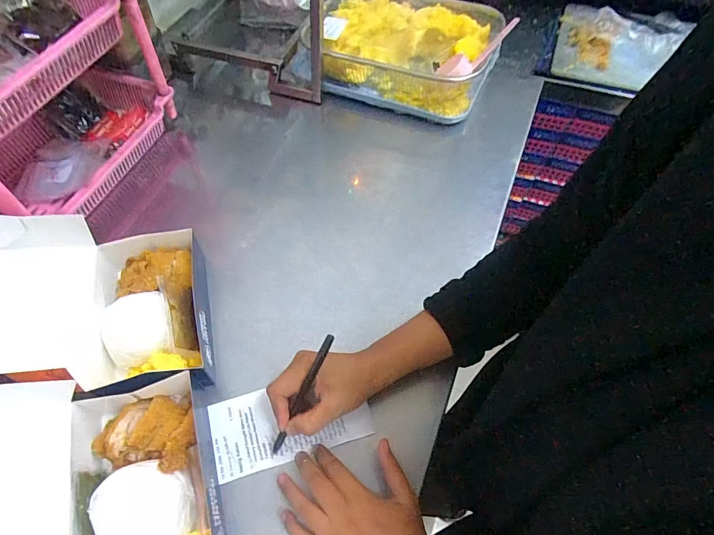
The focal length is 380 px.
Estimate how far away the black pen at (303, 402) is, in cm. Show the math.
Edges: (334, 340), (272, 452)
Real span parallel to the image plane ≈ 11.8 cm
Apparent span = √((334 - 272)² + (452 - 340)²) = 128 px
Depth = focal length × real span / apparent span = 380 × 11.8 / 128 = 35.0 cm
